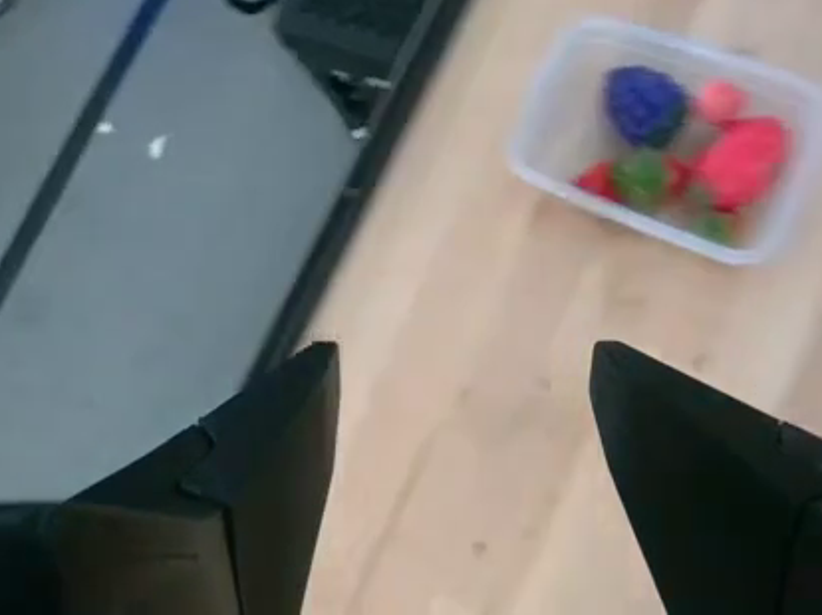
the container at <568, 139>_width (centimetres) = 12.3
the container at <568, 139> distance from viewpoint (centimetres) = 45.6
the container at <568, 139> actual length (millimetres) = 173
